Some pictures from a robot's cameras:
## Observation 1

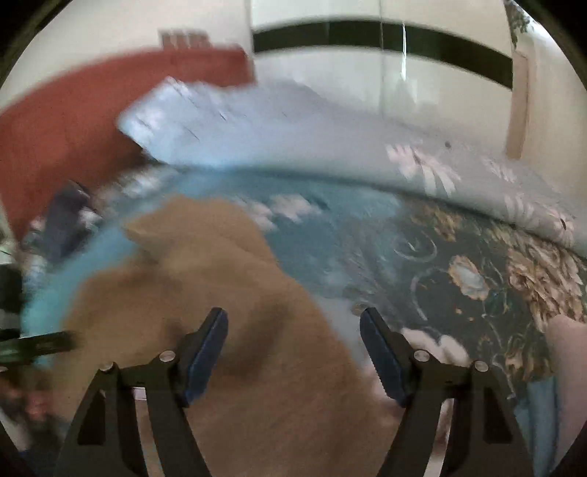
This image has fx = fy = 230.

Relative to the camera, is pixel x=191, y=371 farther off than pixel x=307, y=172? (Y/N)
N
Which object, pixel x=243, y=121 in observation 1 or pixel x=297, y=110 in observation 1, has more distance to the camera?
Pixel x=297, y=110 in observation 1 is the more distant one.
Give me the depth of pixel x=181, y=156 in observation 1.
I'd estimate 25.3 inches.
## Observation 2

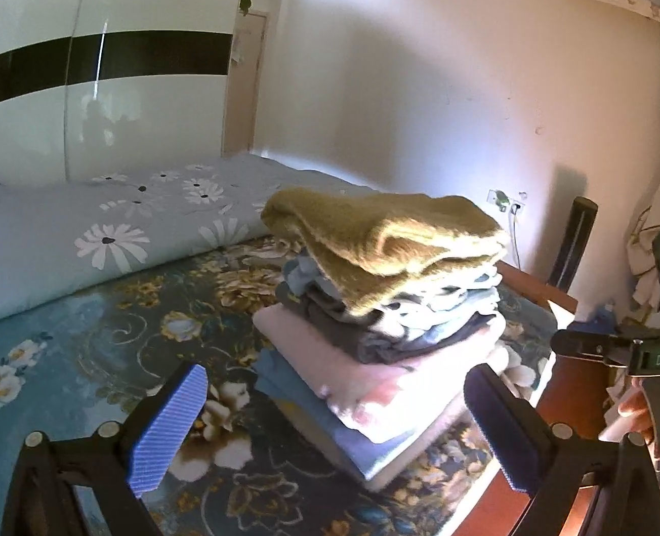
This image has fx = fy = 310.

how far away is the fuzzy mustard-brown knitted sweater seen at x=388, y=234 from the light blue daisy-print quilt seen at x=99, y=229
I get 30.6 inches.
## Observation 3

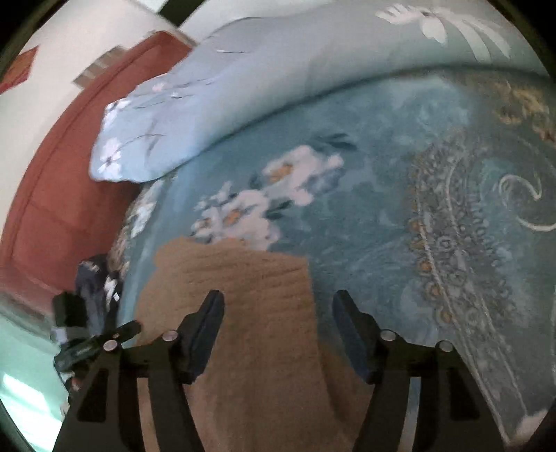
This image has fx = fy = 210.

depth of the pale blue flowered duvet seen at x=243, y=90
Looks like 10.8 inches.
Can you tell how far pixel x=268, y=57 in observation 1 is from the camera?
54.3 inches.
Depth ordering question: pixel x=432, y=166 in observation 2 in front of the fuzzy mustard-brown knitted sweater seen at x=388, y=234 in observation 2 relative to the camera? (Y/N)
N
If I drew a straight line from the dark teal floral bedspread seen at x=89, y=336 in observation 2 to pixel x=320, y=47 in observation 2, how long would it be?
approx 119.1 inches
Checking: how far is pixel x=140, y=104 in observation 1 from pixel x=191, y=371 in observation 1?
roughly 43.3 inches
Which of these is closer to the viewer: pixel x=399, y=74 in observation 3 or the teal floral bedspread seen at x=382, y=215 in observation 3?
The teal floral bedspread seen at x=382, y=215 in observation 3, I think.
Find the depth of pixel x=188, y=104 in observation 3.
Depth: 19.6 inches.
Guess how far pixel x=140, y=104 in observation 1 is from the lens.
About 25.8 inches.
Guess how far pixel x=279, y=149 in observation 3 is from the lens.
About 8.8 inches.
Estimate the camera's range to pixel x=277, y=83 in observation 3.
Maybe 9.3 inches.
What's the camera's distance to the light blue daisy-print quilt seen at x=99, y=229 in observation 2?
Depth: 25.5 inches.
